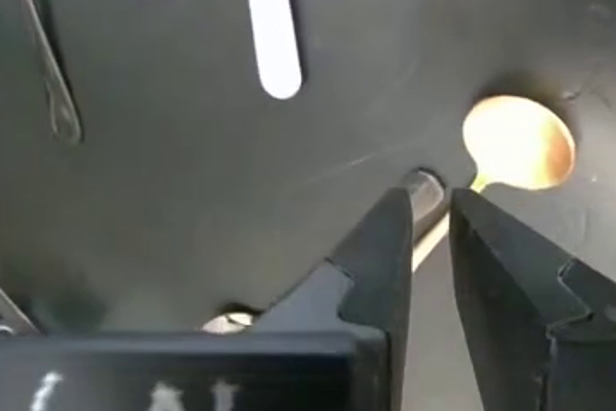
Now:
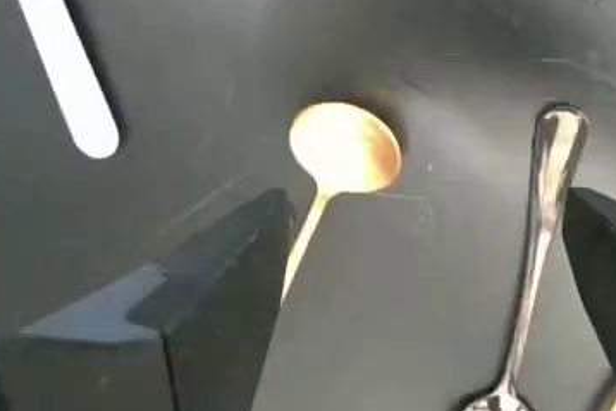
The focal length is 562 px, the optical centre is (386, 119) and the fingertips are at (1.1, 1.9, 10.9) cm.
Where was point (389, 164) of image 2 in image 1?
[560, 168]
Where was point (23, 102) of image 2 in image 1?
[221, 33]
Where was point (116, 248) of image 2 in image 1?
[272, 183]
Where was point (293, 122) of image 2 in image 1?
[471, 109]
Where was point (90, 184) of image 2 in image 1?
[263, 121]
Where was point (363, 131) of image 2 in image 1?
[545, 133]
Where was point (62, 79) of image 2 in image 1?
[263, 21]
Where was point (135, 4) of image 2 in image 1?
out of view
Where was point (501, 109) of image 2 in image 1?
out of view
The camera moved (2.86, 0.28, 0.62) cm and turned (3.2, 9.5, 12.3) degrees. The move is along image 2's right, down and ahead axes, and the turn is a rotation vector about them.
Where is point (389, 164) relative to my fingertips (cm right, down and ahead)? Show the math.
Match in image 1: (560, 168)
Lens distortion: small
Without the rotation = (560, 168) rotated by (-3.2, -9.5, -12.3) degrees = (473, 170)
Disparity in x = 473 - 389 = 84 px
Pixels from centre = 473 - 386 = 87 px
Depth = (focal length * move right - pixels from centre * move ahead) / disparity = (562 * 2.86 - 87 * 0.62) / 84 = (1607.32 - 53.94) / 84 = 1553.38 / 84 = 18.5 cm
Right of the camera = (x - centre x) * depth / focal length = (389 - 386) * 18.5 / 562 = 0.1 cm
Down from the camera = (y - centre y) * depth / focal length = (164 - 119) * 18.5 / 562 = 1.5 cm
From the fingertips = (right, down, depth) - fingertips = (0.1, 1.5, 18.5) - (1.1, 1.9, 10.9) = (-1.0, -0.4, 7.6) cm
Would closing now pinch that exact spot? no
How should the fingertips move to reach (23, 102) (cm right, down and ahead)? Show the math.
Match in image 1: (221, 33)
Lens distortion: small
Without the rotation = (221, 33) rotated by (-3.2, -9.5, -12.3) degrees = (103, 110)
Disparity in x = 103 - 23 = 80 px
Pixels from centre = 103 - 386 = -283 px
Depth = (focal length * move right - pixels from centre * move ahead) / disparity = (562 * 2.86 - (-283) * 0.62) / 80 = (1607.32 - (-175.46)) / 80 = 1782.78 / 80 = 22.3 cm
Right of the camera ~ -14.6 cm
Down from the camera ~ -0.7 cm
From the fingertips = (right, down, depth) - fingertips = (-14.6, -0.7, 22.3) - (1.1, 1.9, 10.9) = (-15.7, -2.6, 11.4) cm
Would closing now pinch that exact spot? no
